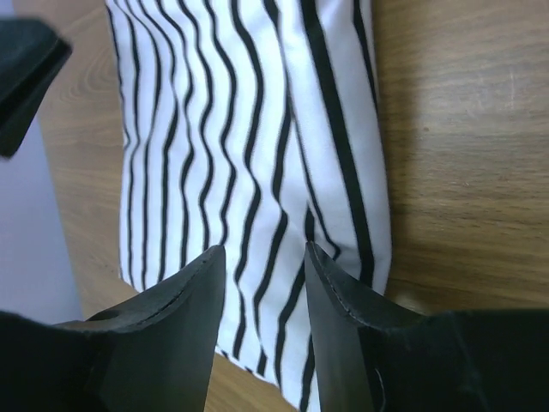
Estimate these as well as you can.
At what distance from the camera does pixel (212,156) appear? Use inches.
Answer:
8.0 in.
At what distance from the camera does pixel (81,298) appear? Use inches.
Answer:
20.9 in.
At what distance from the camera does pixel (230,387) appear? Use inches.
Answer:
9.9 in.
At what distance from the camera does pixel (188,352) appear? Use inches.
Answer:
3.3 in.
At what distance from the camera does pixel (429,264) appear? Use inches.
Answer:
5.0 in.
